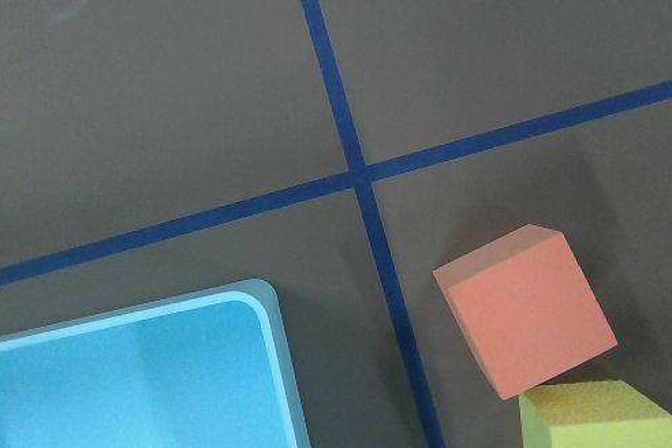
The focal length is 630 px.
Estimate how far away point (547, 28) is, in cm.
37.1
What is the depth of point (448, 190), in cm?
37.1
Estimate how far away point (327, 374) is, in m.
0.371
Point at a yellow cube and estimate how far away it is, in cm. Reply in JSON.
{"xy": [597, 432], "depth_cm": 30.9}
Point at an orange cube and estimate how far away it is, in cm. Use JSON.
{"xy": [522, 308], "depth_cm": 31.0}
